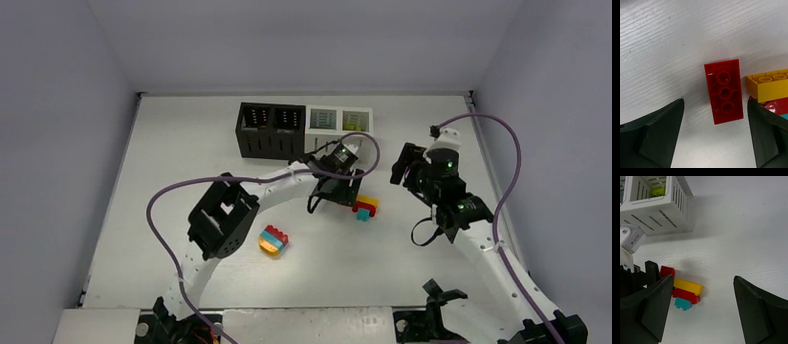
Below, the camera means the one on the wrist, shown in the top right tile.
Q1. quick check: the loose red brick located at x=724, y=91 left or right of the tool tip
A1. From what I can see, right.

